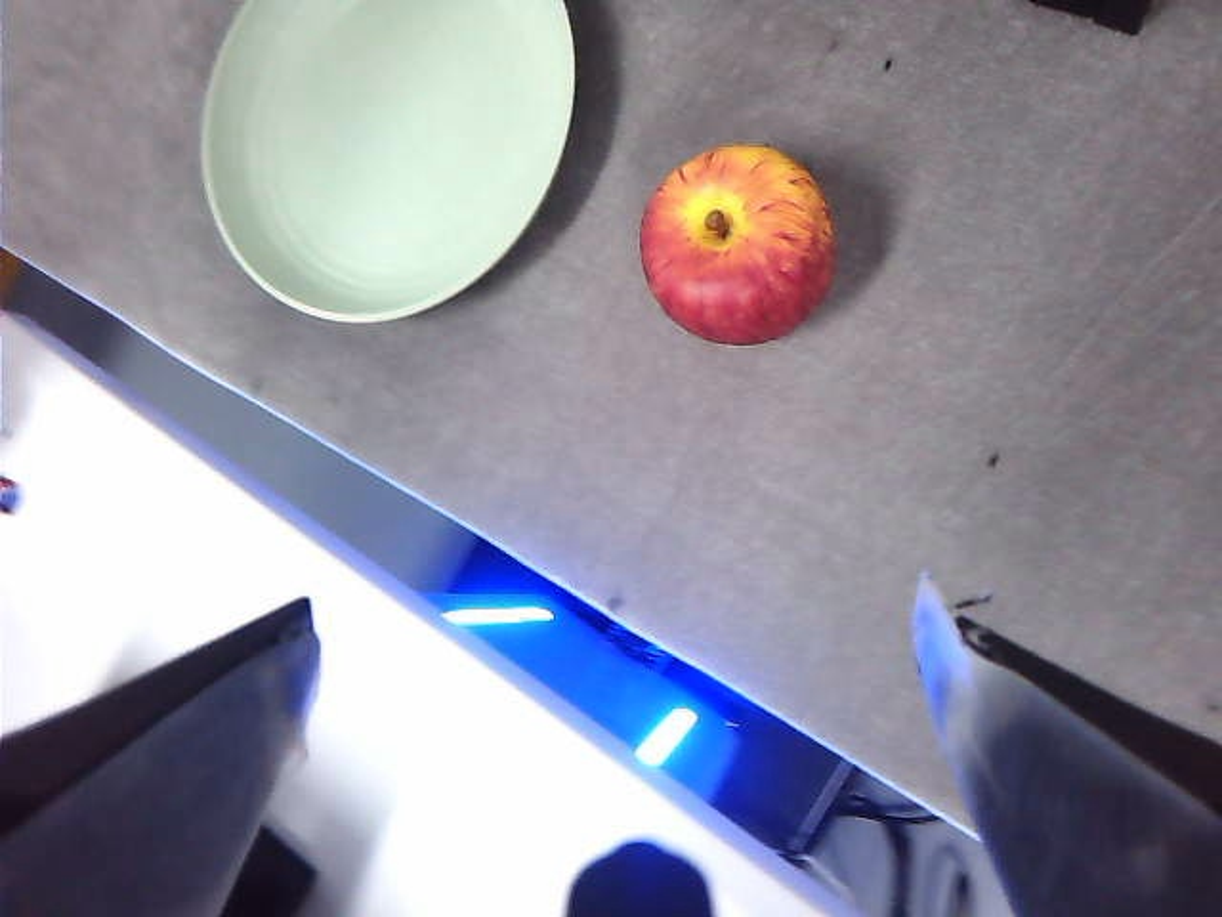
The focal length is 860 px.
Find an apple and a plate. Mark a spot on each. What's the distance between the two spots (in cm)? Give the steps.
Apple: at (736, 241), depth ≈ 30.4 cm
Plate: at (386, 144), depth ≈ 42.0 cm
Gap in the image plane ≈ 17.3 cm
Depth gap = 42.0 - 30.4 = 11.6 cm
Distance = √(gap in the image plane² + depth gap²) = √(17.3² + 11.6²) = 20.8 cm
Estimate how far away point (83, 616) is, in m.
0.466
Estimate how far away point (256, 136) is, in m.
0.433
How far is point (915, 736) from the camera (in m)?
0.336
